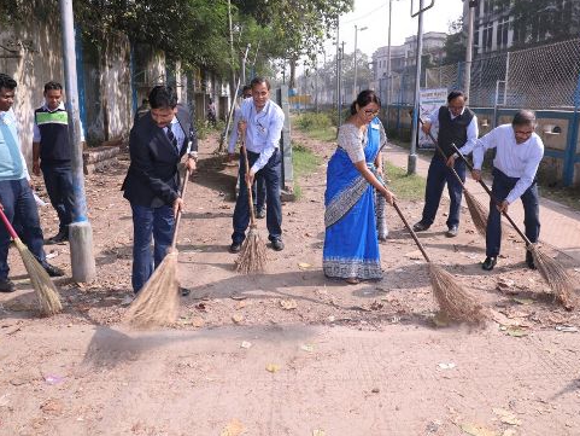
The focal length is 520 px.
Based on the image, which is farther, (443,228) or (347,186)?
(443,228)

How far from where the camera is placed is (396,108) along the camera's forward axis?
2172 centimetres

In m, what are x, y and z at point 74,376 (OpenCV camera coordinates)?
(-1.34, 0.98, 3.24)

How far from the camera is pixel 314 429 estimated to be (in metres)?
2.74

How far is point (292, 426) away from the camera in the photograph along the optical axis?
9.08ft

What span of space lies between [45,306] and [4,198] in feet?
3.21

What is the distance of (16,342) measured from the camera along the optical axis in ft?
12.0

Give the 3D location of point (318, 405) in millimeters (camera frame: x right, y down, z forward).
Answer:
(165, 1062, 2939)

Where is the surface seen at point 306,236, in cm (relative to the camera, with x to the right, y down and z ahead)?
(21, 22, 633)

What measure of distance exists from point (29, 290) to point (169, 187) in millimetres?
1733

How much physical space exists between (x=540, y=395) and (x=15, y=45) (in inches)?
350

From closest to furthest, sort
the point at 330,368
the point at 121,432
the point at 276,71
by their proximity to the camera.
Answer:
the point at 121,432, the point at 330,368, the point at 276,71

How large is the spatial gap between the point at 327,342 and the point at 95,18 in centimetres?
918

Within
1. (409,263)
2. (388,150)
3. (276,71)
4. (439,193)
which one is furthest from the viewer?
(276,71)

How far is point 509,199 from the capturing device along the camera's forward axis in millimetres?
4691

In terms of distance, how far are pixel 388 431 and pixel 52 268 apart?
352cm

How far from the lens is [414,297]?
14.7 feet

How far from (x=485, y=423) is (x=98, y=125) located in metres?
11.6

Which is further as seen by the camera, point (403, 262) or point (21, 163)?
point (403, 262)

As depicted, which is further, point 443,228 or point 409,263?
point 443,228

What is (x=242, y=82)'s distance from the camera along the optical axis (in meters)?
12.8

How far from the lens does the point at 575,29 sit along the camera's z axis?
30.5 meters

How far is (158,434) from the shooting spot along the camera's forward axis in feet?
8.91
